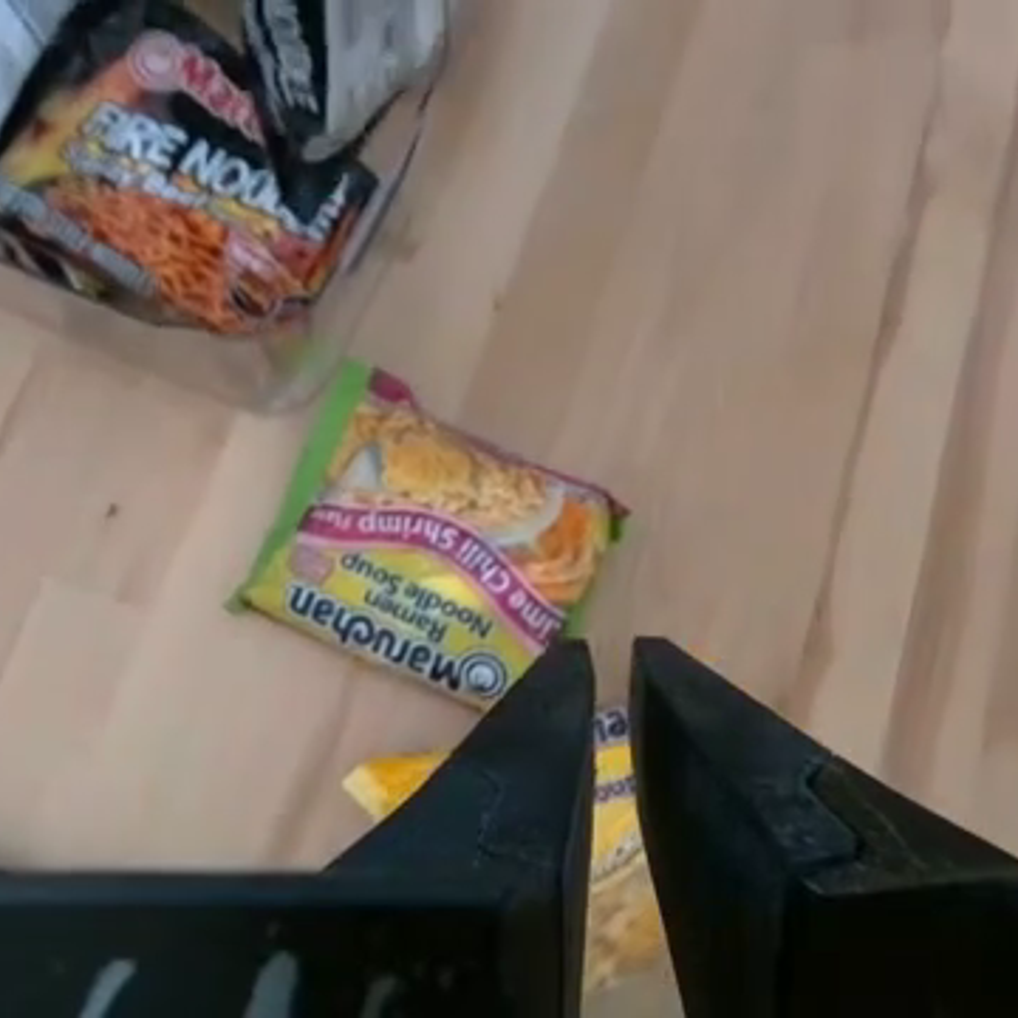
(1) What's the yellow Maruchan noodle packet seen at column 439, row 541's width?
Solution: about 13.4 centimetres
